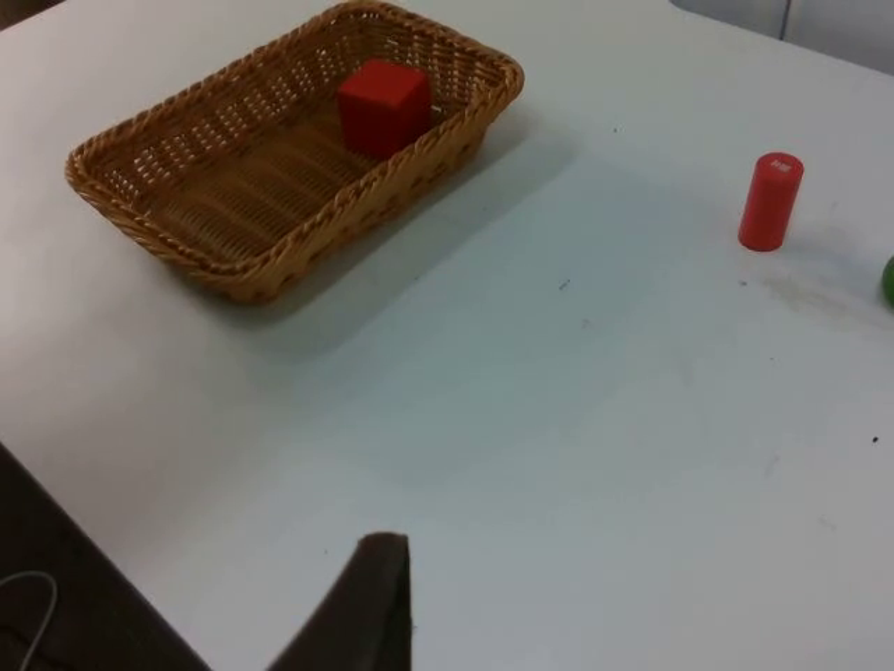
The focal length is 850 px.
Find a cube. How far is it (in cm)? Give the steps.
Location: (380, 105)
Endpoints: (340, 116), (430, 101)
Span in the image = √((430 − 340)² + (116 − 101)²) = 91 px
True span ≈ 6.6 cm
Distance from the camera = focal length × true span ÷ span in the image = 850 × 6.6 ÷ 91 = 61.6 cm
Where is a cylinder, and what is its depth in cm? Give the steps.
Location: (768, 203)
Endpoints: (756, 250), (784, 153)
Span in the image = √((784 − 756)² + (250 − 153)²) = 101 px
True span ≈ 6.4 cm
Distance from the camera = focal length × true span ÷ span in the image = 850 × 6.4 ÷ 101 = 53.9 cm
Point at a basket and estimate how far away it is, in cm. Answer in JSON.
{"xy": [384, 193], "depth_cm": 57.6}
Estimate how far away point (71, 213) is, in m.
0.642
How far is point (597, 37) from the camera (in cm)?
76.3
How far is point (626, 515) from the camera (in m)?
0.446
